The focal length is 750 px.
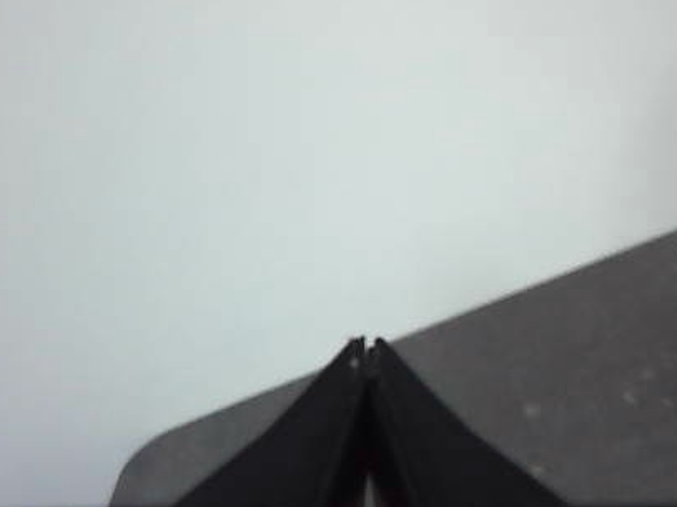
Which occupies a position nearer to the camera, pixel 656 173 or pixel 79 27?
pixel 79 27

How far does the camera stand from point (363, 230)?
30.58 inches

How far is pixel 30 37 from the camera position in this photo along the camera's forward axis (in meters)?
0.664

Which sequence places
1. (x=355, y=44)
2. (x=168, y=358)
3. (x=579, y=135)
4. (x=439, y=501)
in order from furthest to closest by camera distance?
(x=168, y=358) → (x=579, y=135) → (x=355, y=44) → (x=439, y=501)

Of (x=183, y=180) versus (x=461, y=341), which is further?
(x=461, y=341)

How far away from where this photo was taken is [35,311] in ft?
2.563

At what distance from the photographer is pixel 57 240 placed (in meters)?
0.750

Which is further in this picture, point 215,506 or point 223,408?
point 223,408

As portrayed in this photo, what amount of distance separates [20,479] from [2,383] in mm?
129

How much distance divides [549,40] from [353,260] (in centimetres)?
29.3

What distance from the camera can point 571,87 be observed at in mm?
728

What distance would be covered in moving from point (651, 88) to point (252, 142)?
399 millimetres

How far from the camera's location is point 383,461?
105 millimetres

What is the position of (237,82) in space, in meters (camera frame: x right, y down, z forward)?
(-0.094, -0.159, 0.696)

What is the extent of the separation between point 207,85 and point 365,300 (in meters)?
0.281

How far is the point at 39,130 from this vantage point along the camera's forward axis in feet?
2.298

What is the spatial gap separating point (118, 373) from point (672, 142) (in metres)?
0.629

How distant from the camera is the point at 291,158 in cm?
73.5

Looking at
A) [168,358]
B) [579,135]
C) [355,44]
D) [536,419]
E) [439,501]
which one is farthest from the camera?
[168,358]

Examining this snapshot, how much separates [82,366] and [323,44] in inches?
16.61

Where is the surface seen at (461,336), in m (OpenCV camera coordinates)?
(0.131, 0.088, 0.803)

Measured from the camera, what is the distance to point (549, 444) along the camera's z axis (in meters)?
0.614

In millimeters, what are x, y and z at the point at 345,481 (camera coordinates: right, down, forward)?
(1, 31, 104)
